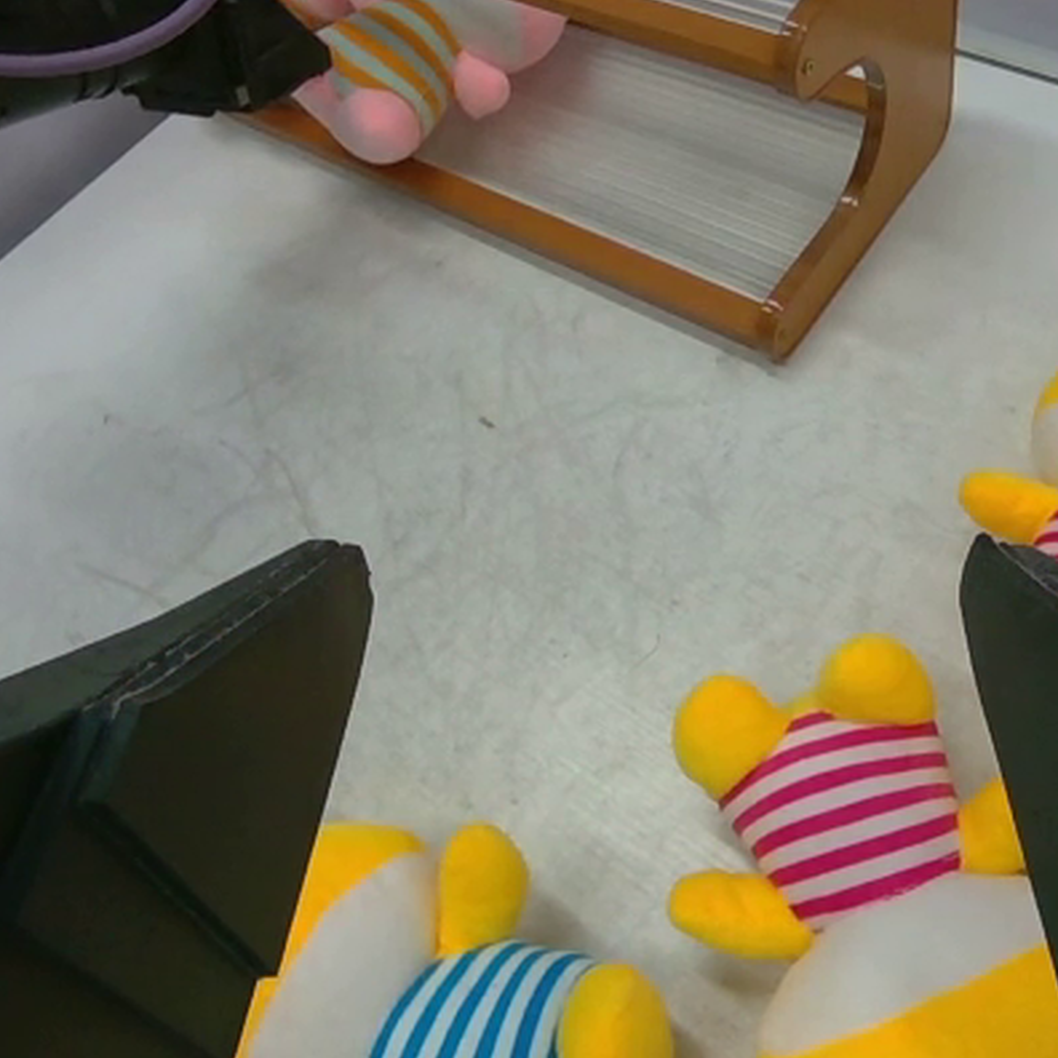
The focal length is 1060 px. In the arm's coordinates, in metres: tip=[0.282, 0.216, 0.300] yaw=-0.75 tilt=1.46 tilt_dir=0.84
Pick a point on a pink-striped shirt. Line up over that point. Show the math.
Pink-striped shirt: pixel (845, 818)
Going straight down, the gripper lands at: (800, 867)
Error right in the picture ≈ 0.015 m
Error up in the picture ≈ 0.014 m
Picture right, in the arm's axes = (cos(yaw), sin(yaw)) = (cos(-0.75), sin(-0.75)) = (0.732, -0.682)
Picture up, in the arm's axes = (-sin(yaw), cos(yaw)) = (0.682, 0.732)
Move = error right × picture right + error up × picture up = 0.015 × (0.732, -0.682) + 0.014 × (0.682, 0.732) = (0.021, 0.000) m
Target = tip + move = (0.282, 0.216) + (0.021, 0.000) = (0.303, 0.216) m
Distance to move = √(0.021² + 0.000²) = 0.021 m
Already lined up (within 0.02 m)? 0.021 ≥ 0.02, so no
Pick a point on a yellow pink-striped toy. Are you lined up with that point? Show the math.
Yellow pink-striped toy: pixel (899, 920)
Going straight down, the gripper lands at: (800, 867)
Error right in the picture ≈ 0.030 m
Error up in the picture ≈ -0.019 m
Picture right, in the arm's axes = (cos(yaw), sin(yaw)) = (cos(-0.75), sin(-0.75)) = (0.732, -0.682)
Picture up, in the arm's axes = (-sin(yaw), cos(yaw)) = (0.682, 0.732)
Move = error right × picture right + error up × picture up = 0.030 × (0.732, -0.682) + (-0.019) × (0.682, 0.732) = (0.009, -0.034) m
Target = tip + move = (0.282, 0.216) + (0.009, -0.034) = (0.291, 0.182) m
Distance to move = √(0.009² + (-0.034)²) = 0.035 m
Lined up (within 0.02 m)? 0.035 ≥ 0.02, so no
